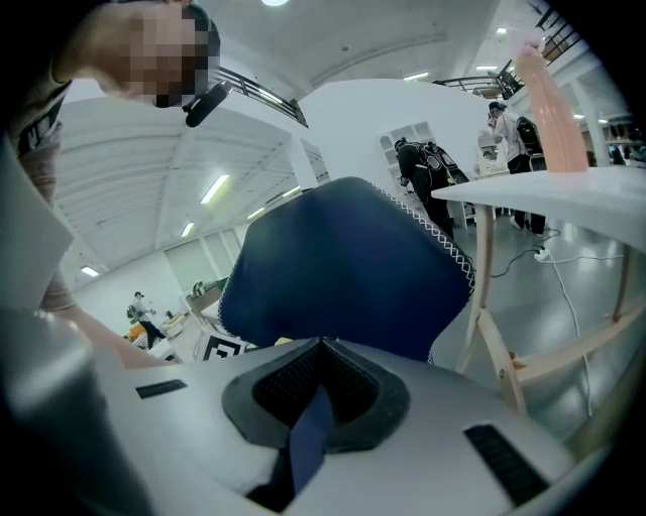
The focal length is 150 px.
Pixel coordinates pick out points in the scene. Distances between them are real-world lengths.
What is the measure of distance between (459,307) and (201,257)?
6565 millimetres

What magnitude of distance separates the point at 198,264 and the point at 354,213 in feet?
20.910

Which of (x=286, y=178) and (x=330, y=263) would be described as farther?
(x=286, y=178)

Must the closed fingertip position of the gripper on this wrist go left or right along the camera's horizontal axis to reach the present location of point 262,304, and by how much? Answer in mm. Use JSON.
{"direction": "left", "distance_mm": 110}

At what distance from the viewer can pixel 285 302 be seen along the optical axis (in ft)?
0.846

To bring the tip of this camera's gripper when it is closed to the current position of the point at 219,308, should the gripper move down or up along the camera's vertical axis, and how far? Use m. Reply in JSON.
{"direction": "down", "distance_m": 0.057}

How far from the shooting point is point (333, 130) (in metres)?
2.468

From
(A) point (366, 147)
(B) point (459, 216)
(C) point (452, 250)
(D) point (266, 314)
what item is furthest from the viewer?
(A) point (366, 147)

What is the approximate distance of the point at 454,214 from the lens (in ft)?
7.067

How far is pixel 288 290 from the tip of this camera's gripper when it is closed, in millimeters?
159

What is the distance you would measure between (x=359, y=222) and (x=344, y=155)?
3.120m

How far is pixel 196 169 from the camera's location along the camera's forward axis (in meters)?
1.957

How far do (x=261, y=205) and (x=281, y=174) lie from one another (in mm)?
1444

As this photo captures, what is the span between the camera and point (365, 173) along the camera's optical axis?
255.1cm

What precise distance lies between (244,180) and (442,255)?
4.164m

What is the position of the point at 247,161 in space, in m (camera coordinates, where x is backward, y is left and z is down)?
(-2.621, 1.570, -2.062)

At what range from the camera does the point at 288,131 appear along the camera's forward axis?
1949mm

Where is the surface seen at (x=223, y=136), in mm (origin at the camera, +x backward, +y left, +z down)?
(-1626, 1483, -1851)

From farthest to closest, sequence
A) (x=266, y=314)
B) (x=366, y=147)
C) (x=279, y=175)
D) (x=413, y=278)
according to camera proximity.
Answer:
(x=279, y=175) > (x=366, y=147) > (x=266, y=314) > (x=413, y=278)

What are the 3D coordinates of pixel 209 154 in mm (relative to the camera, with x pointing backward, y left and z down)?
(-1822, 1860, -1740)

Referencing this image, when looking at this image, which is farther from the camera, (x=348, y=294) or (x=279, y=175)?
(x=279, y=175)

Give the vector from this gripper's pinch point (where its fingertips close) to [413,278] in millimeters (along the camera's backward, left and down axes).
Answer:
(-71, -121, -31)

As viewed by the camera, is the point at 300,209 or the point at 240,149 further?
the point at 240,149

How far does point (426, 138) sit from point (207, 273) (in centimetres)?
725.6

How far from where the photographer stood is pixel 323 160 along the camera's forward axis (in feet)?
9.230

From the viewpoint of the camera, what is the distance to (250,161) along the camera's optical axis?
2671 mm

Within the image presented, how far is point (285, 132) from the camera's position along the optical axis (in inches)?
76.32
